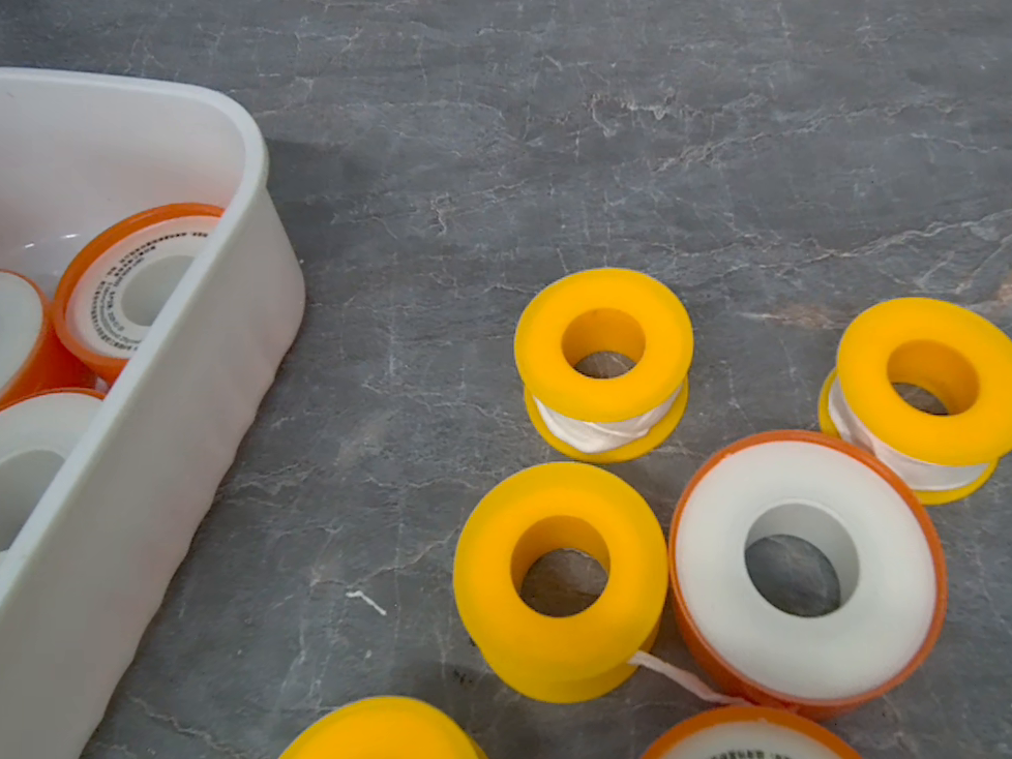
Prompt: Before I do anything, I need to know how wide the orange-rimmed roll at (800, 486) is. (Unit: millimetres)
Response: 73 mm

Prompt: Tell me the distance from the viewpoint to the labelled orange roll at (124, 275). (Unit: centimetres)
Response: 24.8 cm

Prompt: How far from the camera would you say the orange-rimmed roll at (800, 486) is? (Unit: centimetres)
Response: 20.0 cm

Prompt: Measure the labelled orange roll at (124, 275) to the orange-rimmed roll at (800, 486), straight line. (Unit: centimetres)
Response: 24.1 cm

